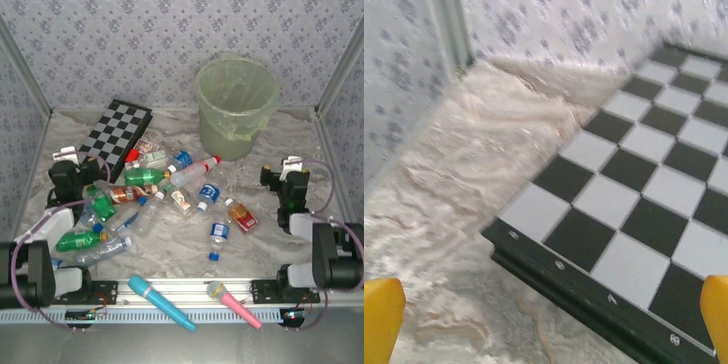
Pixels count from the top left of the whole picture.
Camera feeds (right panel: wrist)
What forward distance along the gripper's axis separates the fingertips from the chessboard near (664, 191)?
14.3 centimeters
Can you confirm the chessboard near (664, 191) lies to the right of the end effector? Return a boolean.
True
